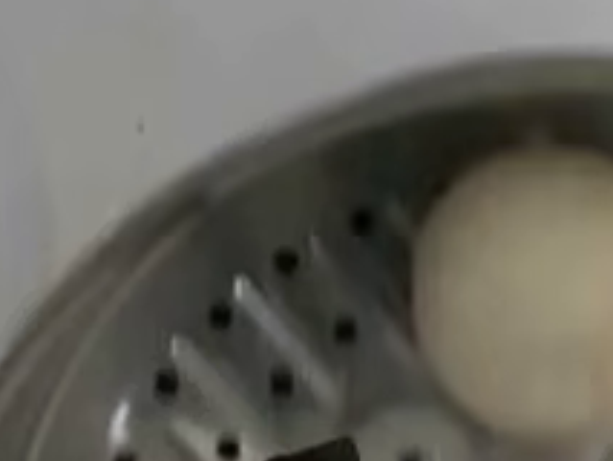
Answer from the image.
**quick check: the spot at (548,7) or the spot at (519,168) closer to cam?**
The spot at (519,168).

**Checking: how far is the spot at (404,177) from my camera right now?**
10.2in.

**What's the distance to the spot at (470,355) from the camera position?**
9.1in.

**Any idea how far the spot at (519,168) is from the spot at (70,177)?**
9.1in.

